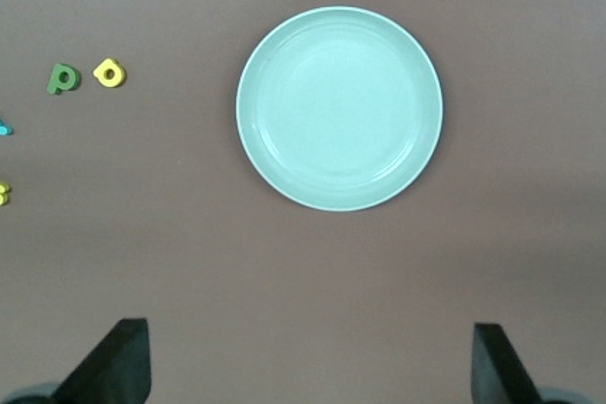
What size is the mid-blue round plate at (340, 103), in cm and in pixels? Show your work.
Real size ≈ 19.7 cm
Edges: (236, 109), (441, 109)
Apparent size = 441 − 236 = 205 px
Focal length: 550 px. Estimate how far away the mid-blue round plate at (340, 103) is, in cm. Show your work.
Depth = focal length × real size / apparent size = 550 × 19.7 / 205 = 52.9 cm
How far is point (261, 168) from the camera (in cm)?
54.4
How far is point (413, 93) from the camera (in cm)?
54.3
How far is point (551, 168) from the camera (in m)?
0.561
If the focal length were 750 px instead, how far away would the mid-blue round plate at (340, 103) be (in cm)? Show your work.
Depth = focal length × real size / apparent size = 750 × 19.7 / 205 = 72.1 cm
